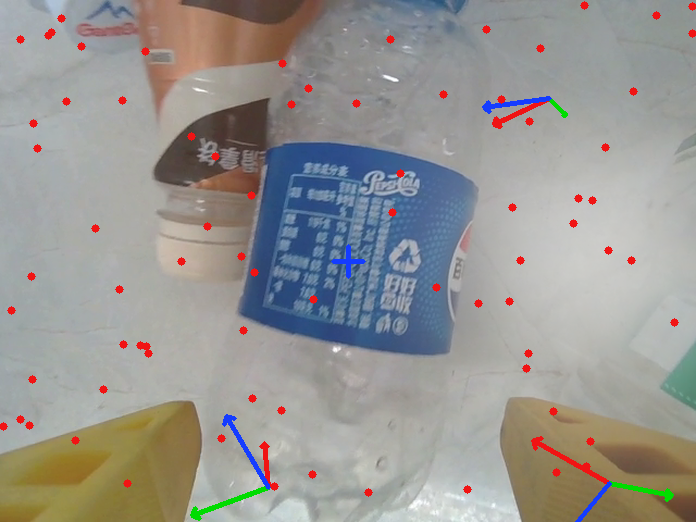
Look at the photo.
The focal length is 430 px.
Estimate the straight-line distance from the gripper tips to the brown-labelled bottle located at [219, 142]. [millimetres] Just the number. 83
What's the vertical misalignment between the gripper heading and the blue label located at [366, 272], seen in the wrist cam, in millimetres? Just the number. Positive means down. -32
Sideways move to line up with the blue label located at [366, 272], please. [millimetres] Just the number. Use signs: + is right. +3
